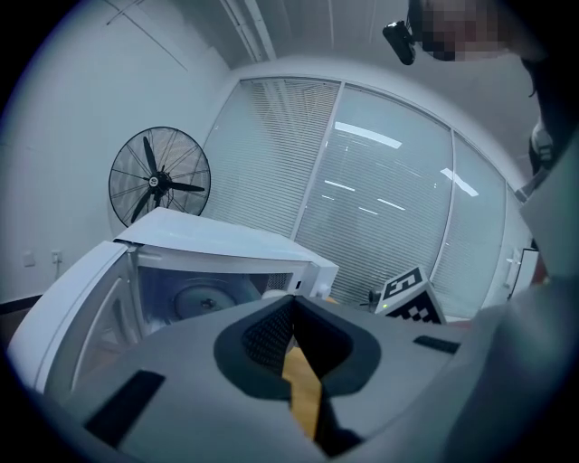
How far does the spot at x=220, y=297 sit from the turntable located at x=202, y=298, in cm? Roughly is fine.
5 centimetres.

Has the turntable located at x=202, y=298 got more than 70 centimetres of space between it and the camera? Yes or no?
No.

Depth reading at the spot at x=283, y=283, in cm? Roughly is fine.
32 centimetres.

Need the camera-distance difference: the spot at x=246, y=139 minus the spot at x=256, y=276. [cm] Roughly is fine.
59 centimetres.

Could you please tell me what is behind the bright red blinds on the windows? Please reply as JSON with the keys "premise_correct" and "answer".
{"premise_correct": false, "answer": "The blinds are not bright red; they look pale grey or white, and what is behind them can't be made out."}

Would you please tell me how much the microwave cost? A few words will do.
Sorry, the photo can't show that.

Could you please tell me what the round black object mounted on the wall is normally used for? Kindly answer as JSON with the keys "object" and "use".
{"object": "fan", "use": "moving air to cool or ventilate a room"}

